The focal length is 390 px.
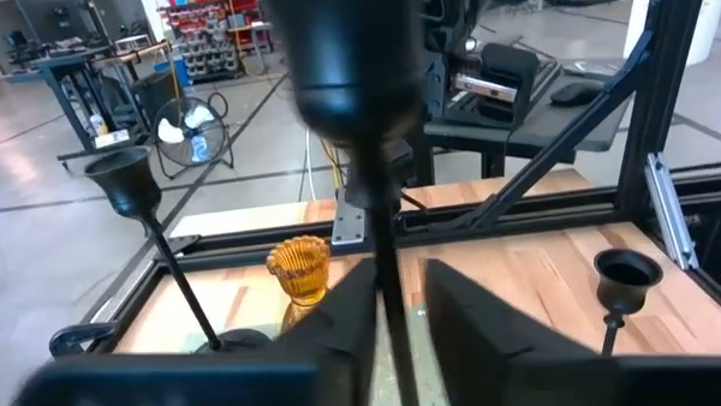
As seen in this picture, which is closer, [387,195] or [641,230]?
[387,195]

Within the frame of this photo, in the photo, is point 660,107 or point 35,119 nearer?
point 660,107

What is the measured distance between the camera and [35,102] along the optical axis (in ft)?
14.778

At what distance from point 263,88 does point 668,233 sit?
4.785m

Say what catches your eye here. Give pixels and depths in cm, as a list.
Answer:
- cup (344, 59): 6.7 cm

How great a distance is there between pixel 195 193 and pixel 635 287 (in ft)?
9.854

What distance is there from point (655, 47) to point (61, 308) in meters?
2.479

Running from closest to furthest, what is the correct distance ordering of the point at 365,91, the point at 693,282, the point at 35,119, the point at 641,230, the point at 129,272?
the point at 365,91
the point at 693,282
the point at 641,230
the point at 129,272
the point at 35,119

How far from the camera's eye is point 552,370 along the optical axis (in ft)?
0.155

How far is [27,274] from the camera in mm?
2265

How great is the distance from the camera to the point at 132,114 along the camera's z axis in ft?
11.795

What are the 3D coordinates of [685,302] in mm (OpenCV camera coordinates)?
(365, 111, 426)

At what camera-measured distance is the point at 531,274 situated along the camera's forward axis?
1.642 feet

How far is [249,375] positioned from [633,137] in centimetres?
60.8

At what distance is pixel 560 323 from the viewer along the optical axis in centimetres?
42.8

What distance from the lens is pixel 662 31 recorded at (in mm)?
434

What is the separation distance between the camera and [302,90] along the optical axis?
70 mm

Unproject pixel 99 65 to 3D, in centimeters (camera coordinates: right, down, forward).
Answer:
(-224.8, -118.4, 335.9)
